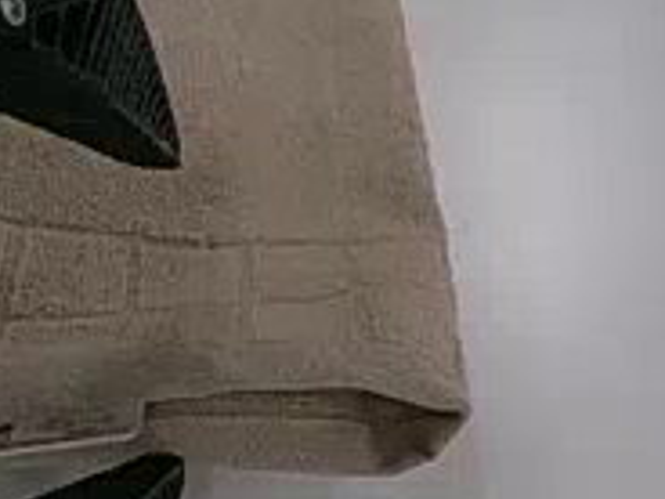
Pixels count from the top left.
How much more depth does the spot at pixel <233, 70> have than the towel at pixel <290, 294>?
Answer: about 4.2 cm
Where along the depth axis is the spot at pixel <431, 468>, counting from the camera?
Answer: about 23.9 cm
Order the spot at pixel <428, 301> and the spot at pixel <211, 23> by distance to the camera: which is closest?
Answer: the spot at pixel <428, 301>
